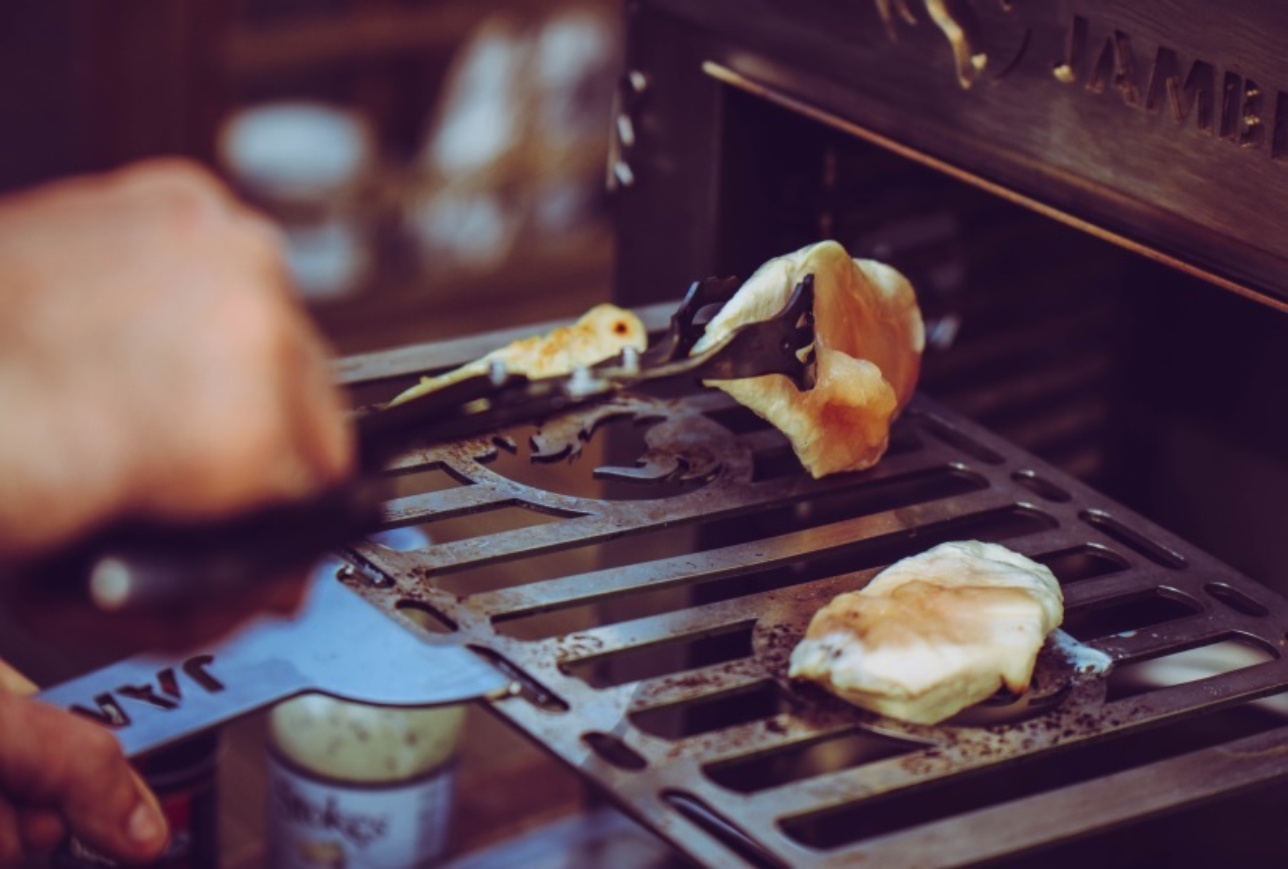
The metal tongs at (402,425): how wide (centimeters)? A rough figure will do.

4 centimeters.

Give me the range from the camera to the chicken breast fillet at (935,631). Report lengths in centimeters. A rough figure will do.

112 centimeters.

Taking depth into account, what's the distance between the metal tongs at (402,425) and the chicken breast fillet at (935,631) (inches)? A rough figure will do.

10 inches.

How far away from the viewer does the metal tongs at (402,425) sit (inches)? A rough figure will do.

39 inches.

